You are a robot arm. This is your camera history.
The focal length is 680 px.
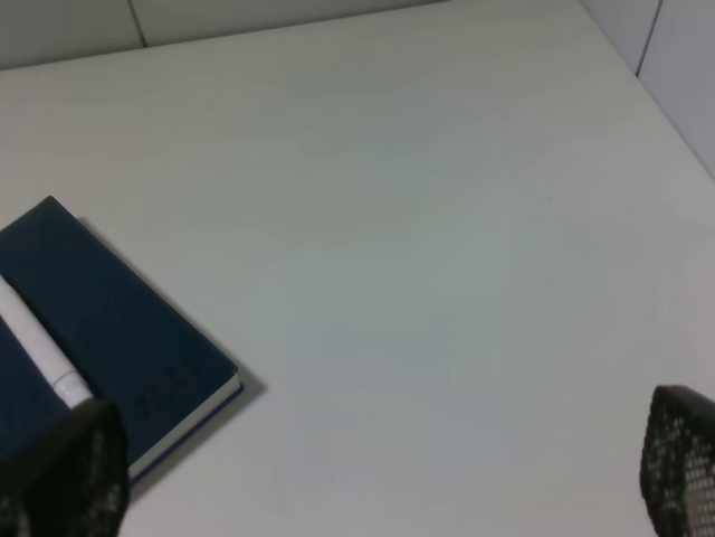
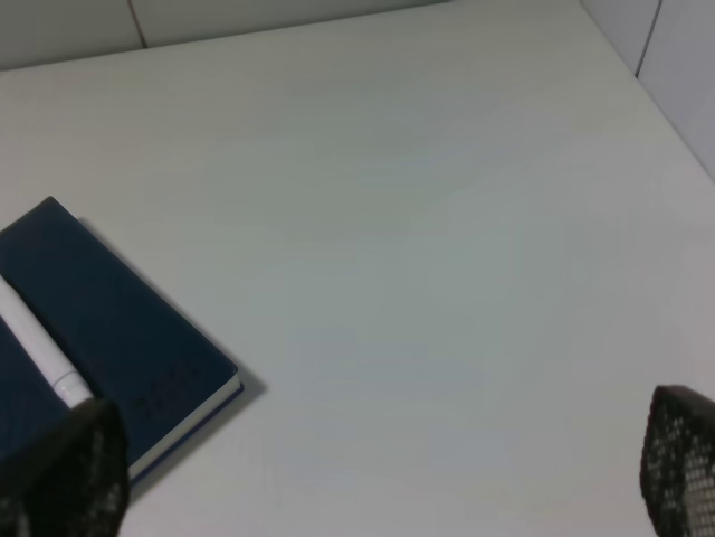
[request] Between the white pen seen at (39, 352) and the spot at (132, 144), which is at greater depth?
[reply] spot at (132, 144)
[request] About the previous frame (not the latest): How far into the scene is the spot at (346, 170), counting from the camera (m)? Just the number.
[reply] 0.542
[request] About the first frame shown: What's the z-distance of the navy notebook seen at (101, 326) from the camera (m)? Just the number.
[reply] 0.430
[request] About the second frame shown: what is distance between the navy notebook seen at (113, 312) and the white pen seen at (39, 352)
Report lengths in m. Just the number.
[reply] 0.048
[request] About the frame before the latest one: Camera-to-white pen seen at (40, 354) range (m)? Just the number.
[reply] 0.409
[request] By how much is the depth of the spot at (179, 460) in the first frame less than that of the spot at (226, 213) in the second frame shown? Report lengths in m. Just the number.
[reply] 0.126
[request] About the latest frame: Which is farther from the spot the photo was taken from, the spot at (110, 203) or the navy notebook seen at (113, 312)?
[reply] spot at (110, 203)
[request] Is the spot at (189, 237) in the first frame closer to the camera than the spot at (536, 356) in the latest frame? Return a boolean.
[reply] false
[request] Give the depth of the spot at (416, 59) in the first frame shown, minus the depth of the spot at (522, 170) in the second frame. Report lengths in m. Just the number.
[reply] 0.100
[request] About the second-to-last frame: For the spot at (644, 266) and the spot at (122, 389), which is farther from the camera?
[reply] spot at (644, 266)
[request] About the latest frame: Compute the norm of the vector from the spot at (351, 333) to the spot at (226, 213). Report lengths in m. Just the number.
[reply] 0.148
